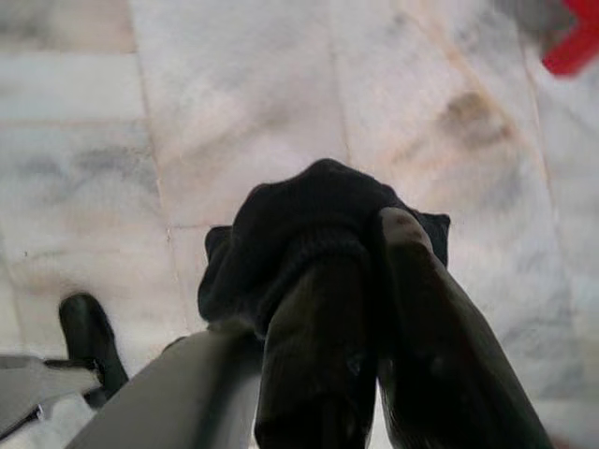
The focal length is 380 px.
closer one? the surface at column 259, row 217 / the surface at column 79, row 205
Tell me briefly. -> The surface at column 259, row 217.
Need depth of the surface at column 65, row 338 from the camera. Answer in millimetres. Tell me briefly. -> Its depth is about 587 mm.
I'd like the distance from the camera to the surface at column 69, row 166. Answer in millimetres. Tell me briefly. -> I'd say 592 mm.
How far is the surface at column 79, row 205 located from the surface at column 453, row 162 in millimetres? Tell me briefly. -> 609 mm or so.
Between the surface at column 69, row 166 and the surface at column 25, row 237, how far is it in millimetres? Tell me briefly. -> Around 132 mm, point to point.
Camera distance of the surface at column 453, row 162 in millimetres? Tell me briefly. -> The camera is 620 mm from the surface at column 453, row 162.
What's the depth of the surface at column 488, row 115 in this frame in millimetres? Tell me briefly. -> 621 mm or so.
